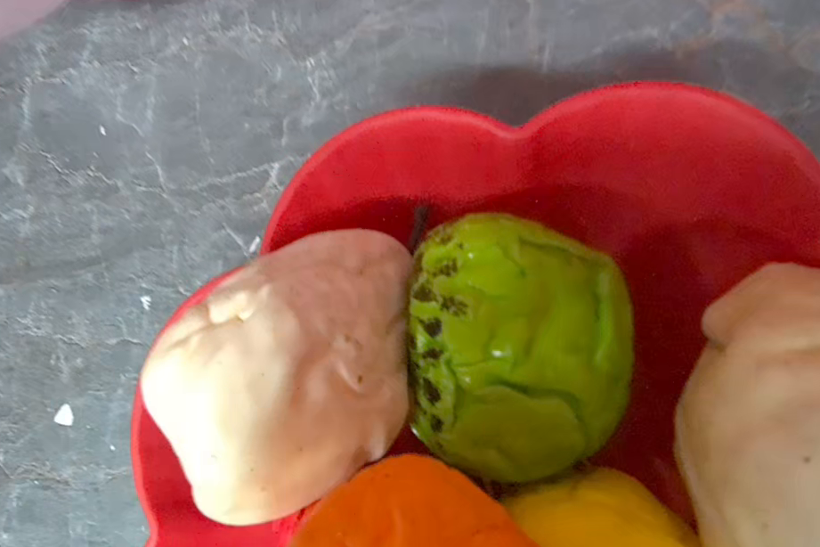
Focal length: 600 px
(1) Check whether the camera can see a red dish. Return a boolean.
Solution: True
